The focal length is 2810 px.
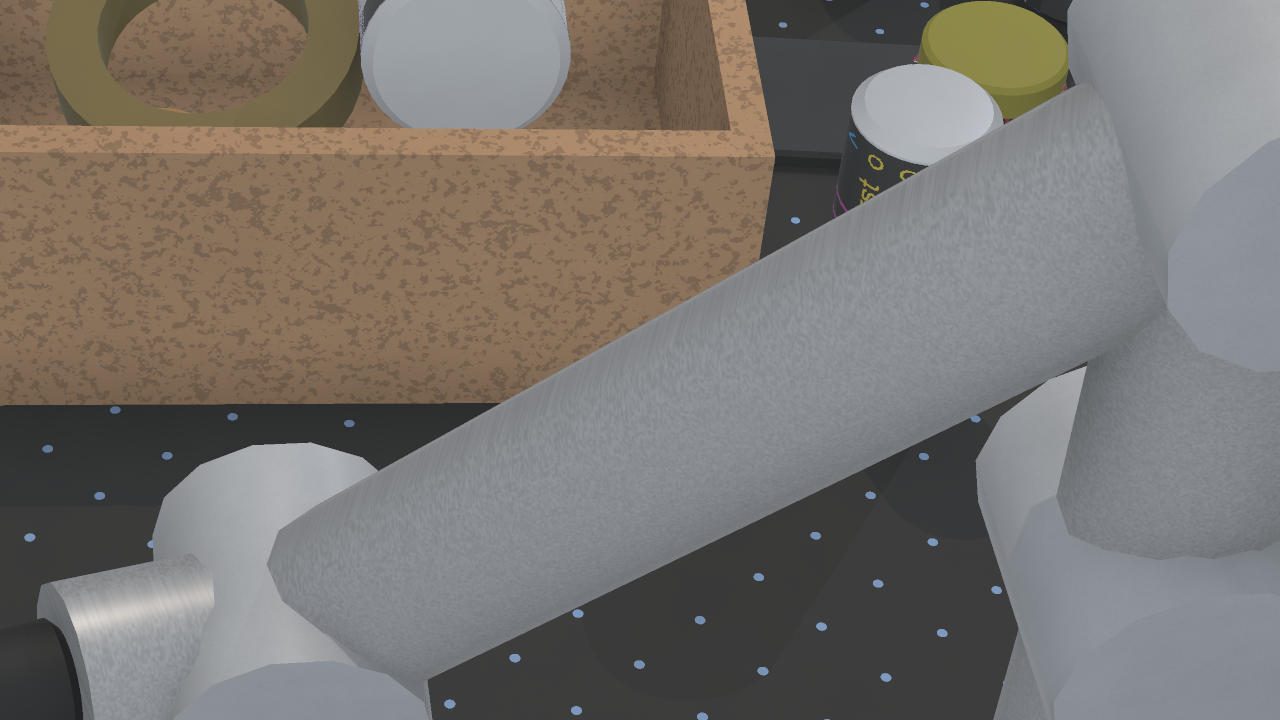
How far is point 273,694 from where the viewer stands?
812 millimetres

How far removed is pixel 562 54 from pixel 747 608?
205mm

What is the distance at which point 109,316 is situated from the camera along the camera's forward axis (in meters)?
0.990

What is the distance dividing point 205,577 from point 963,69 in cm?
36.8

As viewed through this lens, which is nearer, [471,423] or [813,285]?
[813,285]

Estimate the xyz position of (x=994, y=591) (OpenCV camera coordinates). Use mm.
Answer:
(125, 82, 993)

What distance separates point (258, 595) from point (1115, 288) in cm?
28.7

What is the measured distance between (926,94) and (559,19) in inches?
5.15

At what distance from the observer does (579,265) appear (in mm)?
993

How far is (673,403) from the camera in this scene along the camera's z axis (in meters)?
0.730

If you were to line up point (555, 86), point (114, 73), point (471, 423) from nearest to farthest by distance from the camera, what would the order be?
point (471, 423) → point (555, 86) → point (114, 73)

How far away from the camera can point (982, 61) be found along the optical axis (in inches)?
41.19

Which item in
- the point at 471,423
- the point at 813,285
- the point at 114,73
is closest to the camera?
the point at 813,285

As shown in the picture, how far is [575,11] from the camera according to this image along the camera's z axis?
114.8 centimetres

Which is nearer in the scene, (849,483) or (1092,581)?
(1092,581)

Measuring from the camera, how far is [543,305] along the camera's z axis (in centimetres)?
100.5

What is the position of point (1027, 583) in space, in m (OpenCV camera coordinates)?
(0.104, 0.060, 0.754)

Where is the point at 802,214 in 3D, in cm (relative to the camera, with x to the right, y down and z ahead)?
(6.5, -5.8, 112.8)

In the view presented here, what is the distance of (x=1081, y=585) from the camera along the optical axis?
0.731 meters

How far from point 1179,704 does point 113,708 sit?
11.85 inches

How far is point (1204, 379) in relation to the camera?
2.220 ft

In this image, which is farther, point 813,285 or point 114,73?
point 114,73

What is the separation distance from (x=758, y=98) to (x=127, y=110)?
223mm
